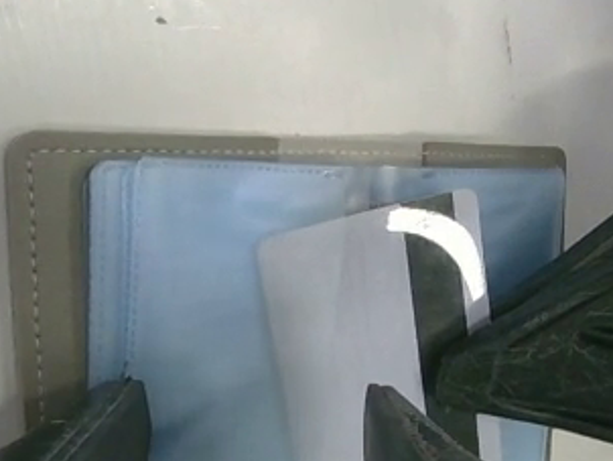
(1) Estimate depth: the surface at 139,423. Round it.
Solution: 0.15 metres.
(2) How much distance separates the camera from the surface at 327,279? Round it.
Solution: 0.17 metres.
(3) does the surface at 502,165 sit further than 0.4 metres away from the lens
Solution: No.
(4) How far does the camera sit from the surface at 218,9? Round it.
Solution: 0.17 metres.
